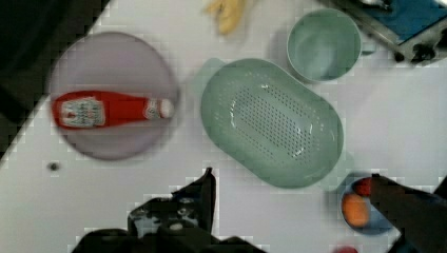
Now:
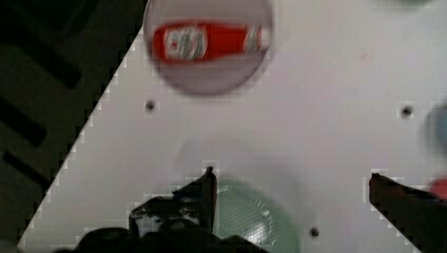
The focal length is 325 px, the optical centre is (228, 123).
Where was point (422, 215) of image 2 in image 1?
on the gripper
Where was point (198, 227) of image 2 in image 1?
on the gripper
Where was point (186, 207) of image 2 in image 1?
on the gripper
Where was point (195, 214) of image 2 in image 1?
on the gripper
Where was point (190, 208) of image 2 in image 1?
on the gripper
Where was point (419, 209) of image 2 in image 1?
on the gripper
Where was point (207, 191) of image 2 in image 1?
on the gripper
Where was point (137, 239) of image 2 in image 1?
on the gripper
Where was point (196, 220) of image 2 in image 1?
on the gripper
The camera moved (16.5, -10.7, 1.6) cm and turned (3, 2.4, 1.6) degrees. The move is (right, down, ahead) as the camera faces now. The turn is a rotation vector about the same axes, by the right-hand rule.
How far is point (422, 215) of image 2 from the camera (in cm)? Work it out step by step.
Same point in image 1: it moves with the camera, so can't triangulate
Depth ≈ 12.8 cm
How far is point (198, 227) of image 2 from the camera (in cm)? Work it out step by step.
Same point in image 1: it moves with the camera, so can't triangulate
Depth ≈ 10.2 cm
